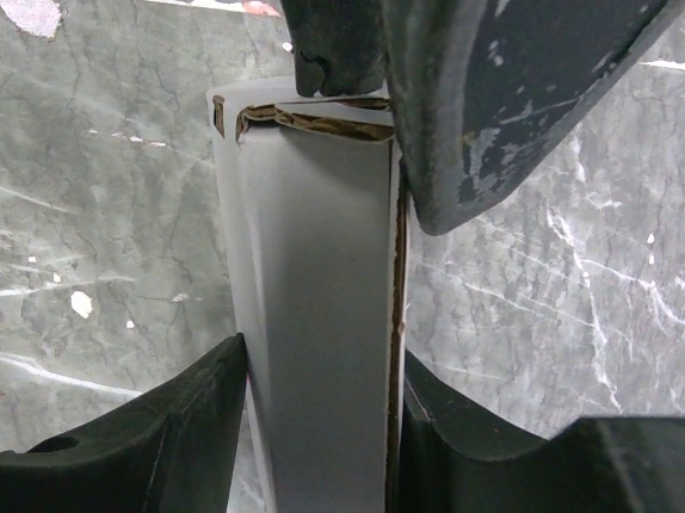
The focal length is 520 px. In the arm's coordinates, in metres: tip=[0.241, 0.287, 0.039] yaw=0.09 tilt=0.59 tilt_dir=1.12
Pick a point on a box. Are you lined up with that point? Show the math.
Box: pixel (314, 199)
Spot straight below the gripper: (312, 348)
Gap right in the image ≈ -0.010 m
Gap up in the image ≈ 0.052 m
Image right, in the arm's axes = (cos(yaw), sin(yaw)) = (cos(0.09), sin(0.09)) = (0.996, 0.090)
Image up, in the arm's axes = (-sin(yaw), cos(yaw)) = (-0.090, 0.996)
Move = gap right × image right + gap up × image up = -0.010 × (0.996, 0.090) + 0.052 × (-0.090, 0.996) = (-0.015, 0.051) m
Target = tip + move = (0.241, 0.287) + (-0.015, 0.051) = (0.226, 0.338) m
Distance to move = √((-0.015)² + 0.051²) = 0.053 m
Lined up (within 0.02 m)? 0.053 ≥ 0.02, so no
